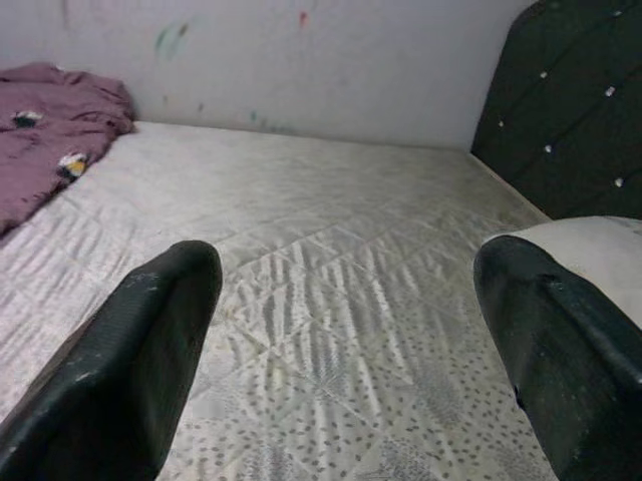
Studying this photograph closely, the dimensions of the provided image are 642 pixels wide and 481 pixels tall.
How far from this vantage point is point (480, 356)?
2.105ft

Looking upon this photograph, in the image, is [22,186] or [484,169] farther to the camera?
[484,169]

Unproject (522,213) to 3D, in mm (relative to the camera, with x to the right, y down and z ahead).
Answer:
(556, -73, 1132)

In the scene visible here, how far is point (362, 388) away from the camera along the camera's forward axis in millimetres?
557

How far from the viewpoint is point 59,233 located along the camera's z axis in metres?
0.78

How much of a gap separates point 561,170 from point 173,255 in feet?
4.02

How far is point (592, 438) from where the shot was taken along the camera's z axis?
0.206ft

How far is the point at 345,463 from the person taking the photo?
46.4 centimetres

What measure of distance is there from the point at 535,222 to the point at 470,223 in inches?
7.81

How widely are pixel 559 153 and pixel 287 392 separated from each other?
3.254ft

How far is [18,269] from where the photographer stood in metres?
0.68

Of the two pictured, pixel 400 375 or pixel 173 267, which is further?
pixel 400 375

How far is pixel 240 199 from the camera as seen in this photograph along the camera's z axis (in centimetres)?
98.6

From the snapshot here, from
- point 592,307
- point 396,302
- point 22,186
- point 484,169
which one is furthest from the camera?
point 484,169

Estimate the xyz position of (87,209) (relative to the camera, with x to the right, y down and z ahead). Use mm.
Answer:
(-498, -64, 863)

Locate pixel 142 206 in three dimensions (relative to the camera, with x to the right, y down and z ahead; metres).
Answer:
(-0.397, -0.074, 0.900)

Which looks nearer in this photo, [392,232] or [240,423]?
[240,423]

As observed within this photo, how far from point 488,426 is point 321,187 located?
0.72m

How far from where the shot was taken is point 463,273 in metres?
0.84

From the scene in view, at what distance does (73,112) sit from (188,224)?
0.64 m

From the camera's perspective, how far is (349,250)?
2.811ft

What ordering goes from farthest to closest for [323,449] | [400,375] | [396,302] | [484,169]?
[484,169] > [396,302] > [400,375] > [323,449]

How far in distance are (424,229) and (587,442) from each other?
3.072ft
